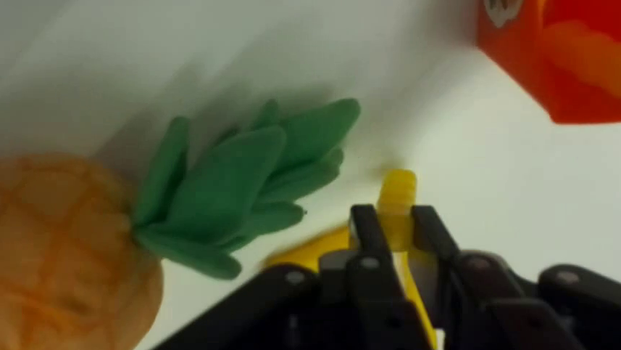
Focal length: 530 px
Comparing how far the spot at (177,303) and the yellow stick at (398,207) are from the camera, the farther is the spot at (177,303).
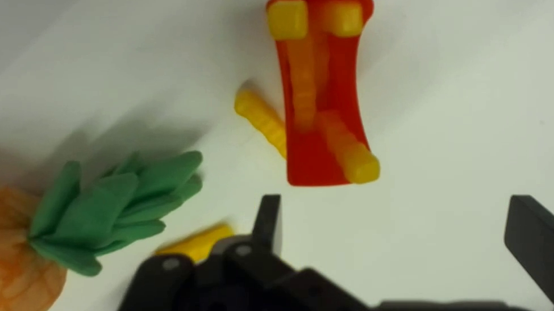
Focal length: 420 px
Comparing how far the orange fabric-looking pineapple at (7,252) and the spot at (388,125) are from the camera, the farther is the spot at (388,125).
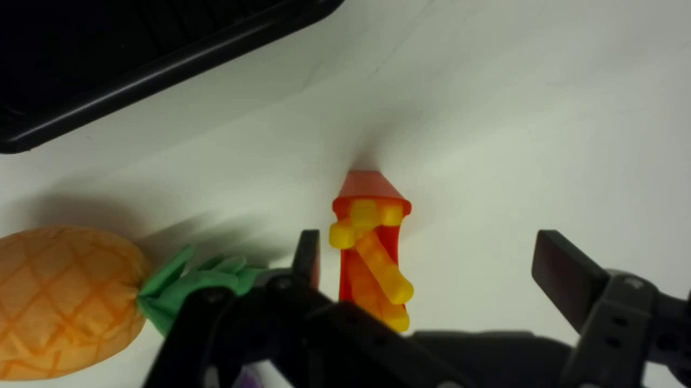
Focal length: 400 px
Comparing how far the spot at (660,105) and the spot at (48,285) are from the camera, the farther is the spot at (660,105).
